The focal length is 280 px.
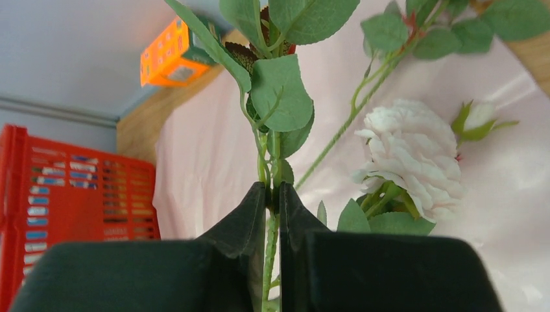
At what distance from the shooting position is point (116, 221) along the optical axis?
1.565 ft

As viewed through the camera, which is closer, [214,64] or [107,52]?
[214,64]

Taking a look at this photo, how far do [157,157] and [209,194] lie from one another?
0.533 feet

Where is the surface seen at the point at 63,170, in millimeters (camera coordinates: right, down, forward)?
(-332, 25, 437)

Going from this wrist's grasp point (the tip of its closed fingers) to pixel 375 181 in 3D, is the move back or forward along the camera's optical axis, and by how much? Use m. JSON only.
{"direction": "forward", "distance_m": 0.077}

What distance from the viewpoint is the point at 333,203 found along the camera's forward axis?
31.2 cm

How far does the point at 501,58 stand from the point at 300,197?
0.23 m

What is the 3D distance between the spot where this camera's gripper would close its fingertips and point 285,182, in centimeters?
1.8

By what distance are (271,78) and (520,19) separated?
0.23 metres

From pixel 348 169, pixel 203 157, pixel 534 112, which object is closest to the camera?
pixel 534 112

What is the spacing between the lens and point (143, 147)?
24.99 inches

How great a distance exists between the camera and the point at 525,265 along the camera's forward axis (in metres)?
0.21

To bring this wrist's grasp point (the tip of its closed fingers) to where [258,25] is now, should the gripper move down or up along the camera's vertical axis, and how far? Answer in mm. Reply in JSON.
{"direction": "up", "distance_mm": 70}

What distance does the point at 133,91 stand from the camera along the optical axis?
0.67 m

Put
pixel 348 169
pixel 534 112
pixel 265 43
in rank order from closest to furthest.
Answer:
1. pixel 265 43
2. pixel 534 112
3. pixel 348 169

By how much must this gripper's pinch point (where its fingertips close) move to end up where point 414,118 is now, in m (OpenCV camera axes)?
(0.115, -0.045, 0.062)

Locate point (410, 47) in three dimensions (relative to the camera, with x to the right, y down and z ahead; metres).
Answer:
(0.134, -0.104, 0.267)

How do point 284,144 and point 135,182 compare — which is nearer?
point 284,144

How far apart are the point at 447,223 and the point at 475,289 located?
9.88 inches

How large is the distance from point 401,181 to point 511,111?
0.12 m

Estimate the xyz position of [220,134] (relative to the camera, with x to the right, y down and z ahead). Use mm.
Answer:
(-84, -33, 454)

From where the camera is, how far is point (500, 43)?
0.753 feet

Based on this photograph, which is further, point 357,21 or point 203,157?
point 203,157

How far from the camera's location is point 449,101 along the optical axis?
9.83 inches

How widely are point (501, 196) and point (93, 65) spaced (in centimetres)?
67.9

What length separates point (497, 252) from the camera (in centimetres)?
21.7

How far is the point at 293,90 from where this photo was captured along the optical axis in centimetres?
11.3
